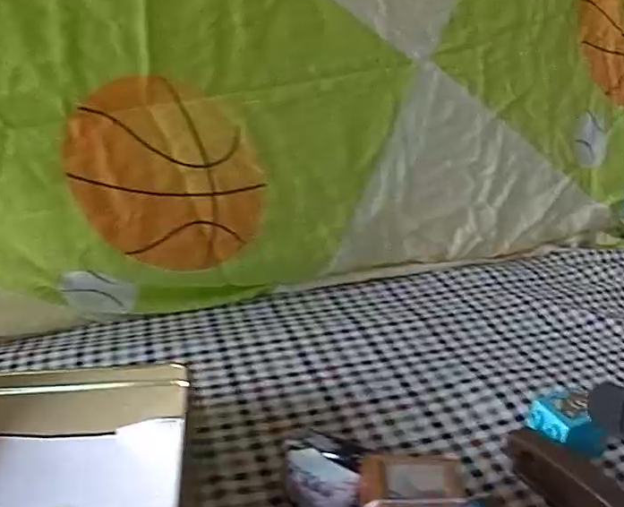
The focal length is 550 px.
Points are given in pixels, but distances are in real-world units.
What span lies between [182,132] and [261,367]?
0.610ft

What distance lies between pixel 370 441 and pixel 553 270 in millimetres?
349

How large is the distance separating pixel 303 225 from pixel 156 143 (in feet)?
0.46

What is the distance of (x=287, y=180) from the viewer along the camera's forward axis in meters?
0.45

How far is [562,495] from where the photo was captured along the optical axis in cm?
23.5

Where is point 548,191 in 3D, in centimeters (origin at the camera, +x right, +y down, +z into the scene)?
(26.6, -7.7, 57.4)

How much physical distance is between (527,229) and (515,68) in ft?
0.57

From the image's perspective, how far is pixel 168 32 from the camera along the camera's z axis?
0.38m

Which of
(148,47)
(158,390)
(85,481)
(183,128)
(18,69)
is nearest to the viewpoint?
(85,481)

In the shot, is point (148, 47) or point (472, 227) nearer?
point (148, 47)

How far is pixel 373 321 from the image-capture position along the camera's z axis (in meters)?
0.45

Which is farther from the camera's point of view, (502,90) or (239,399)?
(502,90)

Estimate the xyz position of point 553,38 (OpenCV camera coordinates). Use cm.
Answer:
(27.0, -24.2, 53.1)

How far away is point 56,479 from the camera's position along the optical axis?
0.25 metres

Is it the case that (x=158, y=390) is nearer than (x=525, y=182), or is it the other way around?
(x=158, y=390)

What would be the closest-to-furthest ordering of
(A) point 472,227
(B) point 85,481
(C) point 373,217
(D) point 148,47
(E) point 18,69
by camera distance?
(B) point 85,481, (E) point 18,69, (D) point 148,47, (C) point 373,217, (A) point 472,227

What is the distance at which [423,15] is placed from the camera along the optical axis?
46.2cm

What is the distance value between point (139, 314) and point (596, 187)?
54.0cm

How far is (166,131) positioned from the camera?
1.301 feet

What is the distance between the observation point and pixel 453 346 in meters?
0.41

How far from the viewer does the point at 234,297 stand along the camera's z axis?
478 millimetres

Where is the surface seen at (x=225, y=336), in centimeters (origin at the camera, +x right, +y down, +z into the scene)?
(-6.8, 6.5, 42.5)

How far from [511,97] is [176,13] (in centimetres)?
33.5
